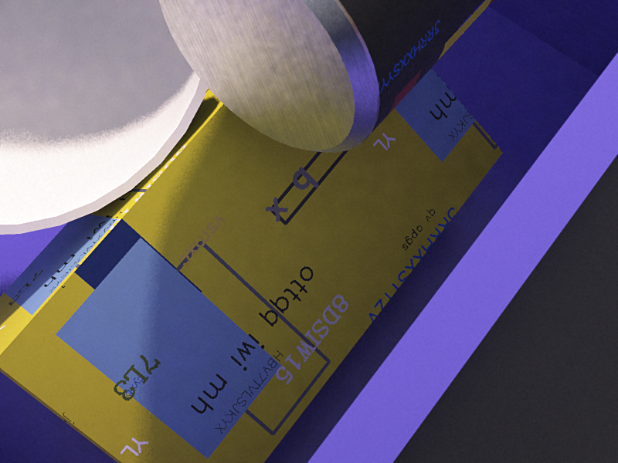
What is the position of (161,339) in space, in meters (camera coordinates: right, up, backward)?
(-0.045, -0.033, -0.284)

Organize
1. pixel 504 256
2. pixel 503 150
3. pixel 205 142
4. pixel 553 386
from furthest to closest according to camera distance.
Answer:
pixel 503 150 → pixel 553 386 → pixel 205 142 → pixel 504 256

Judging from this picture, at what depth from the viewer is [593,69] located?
1.314ft

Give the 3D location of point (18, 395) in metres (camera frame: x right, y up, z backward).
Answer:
(-0.112, -0.063, -0.360)

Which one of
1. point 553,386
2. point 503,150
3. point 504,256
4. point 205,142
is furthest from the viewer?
point 503,150

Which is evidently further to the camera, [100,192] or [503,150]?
[503,150]

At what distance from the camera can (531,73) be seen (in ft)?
1.32

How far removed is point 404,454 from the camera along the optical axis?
35.4 centimetres

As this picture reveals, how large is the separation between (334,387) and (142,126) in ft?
0.41

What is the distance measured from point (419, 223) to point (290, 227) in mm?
49

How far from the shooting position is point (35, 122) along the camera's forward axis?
0.32 metres

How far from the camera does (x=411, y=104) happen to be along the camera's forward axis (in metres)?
0.32

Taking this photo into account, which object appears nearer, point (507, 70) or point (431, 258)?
point (431, 258)

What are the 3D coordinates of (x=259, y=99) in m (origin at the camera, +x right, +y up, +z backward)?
(-0.014, 0.036, -0.257)

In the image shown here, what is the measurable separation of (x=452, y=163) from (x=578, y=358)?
100mm

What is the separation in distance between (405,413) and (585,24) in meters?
0.24

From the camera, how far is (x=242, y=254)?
11.57 inches

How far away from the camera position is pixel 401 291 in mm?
372

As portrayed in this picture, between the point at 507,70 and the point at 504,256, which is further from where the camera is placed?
the point at 507,70

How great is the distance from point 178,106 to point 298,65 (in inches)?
3.14

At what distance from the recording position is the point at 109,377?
27.7 cm

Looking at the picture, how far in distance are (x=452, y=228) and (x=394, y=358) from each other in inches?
7.56

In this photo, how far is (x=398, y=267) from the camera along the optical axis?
12.57 inches
